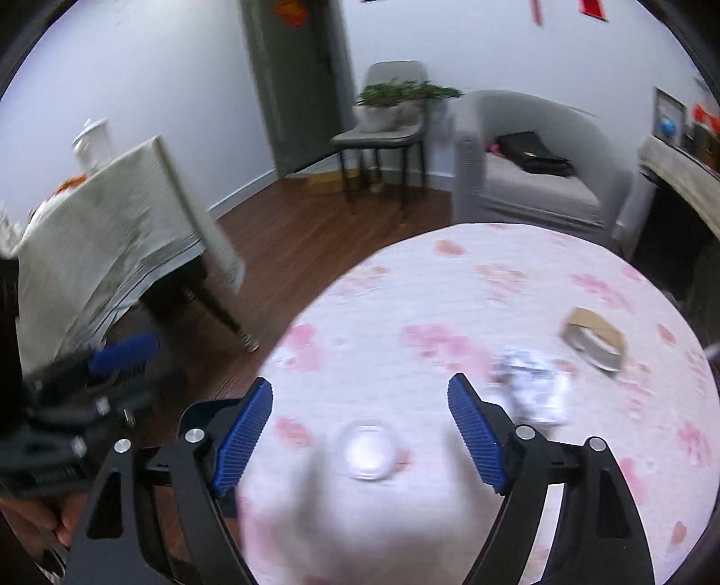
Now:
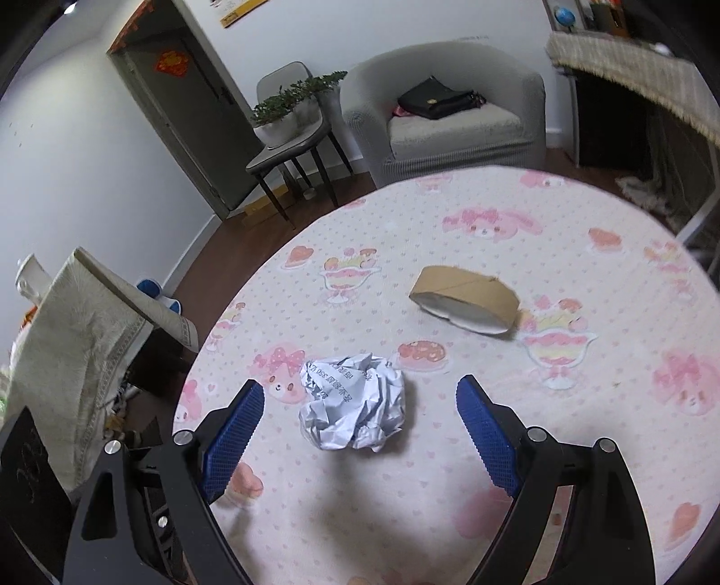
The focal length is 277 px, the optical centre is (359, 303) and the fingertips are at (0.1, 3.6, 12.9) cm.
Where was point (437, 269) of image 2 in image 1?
[587, 311]
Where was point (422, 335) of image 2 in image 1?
[563, 356]
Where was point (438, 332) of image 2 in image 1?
[573, 357]
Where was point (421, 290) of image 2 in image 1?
[577, 323]
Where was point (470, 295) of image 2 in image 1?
[608, 339]
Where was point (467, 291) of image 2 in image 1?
[606, 335]
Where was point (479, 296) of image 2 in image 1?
[613, 341]
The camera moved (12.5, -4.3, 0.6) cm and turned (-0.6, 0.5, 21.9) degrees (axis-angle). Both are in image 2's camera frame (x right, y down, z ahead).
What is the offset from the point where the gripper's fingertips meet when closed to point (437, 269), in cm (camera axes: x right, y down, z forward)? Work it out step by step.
In image 1: (587, 311)
Lens distortion: too large to triangulate
Depth ≈ 16.2 cm
Right of the camera ≈ 4.7 cm
Down from the camera ≈ -2.1 cm
From the fingertips = (right, down, depth) - fingertips = (4.7, -2.1, 16.2) - (0.1, 3.6, 12.9) = (4.6, -5.7, 3.3) cm
Is that point where the fingertips would close? no
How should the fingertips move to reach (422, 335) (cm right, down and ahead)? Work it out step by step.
In image 1: (563, 356)
Lens distortion: too large to triangulate
Depth ≈ 16.9 cm
Right of the camera = (x - centre x) * depth / focal length = (422 - 359) * 16.9 / 277 = 3.8 cm
Down from the camera = (y - centre y) * depth / focal length = (335 - 303) * 16.9 / 277 = 2.0 cm
From the fingertips = (right, down, depth) - fingertips = (3.8, 2.0, 16.9) - (0.1, 3.6, 12.9) = (3.7, -1.6, 4.0) cm
Is that point where the fingertips would close? no
